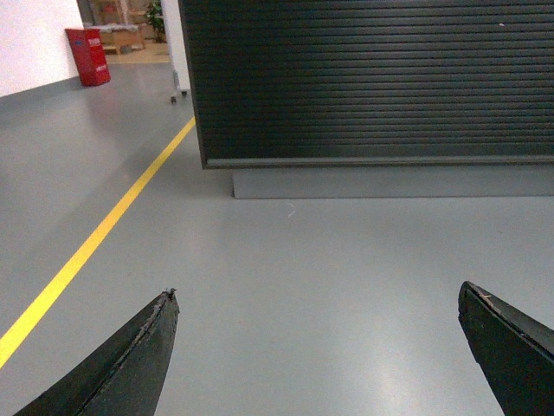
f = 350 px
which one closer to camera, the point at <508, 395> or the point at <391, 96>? The point at <508, 395>.
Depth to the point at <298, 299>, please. 87.3 cm.
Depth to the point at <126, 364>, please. 7.3 cm.
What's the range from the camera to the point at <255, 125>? 113.3 cm.
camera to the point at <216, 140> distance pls 116.2 cm.
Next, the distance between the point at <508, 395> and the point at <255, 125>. 111.4 cm.
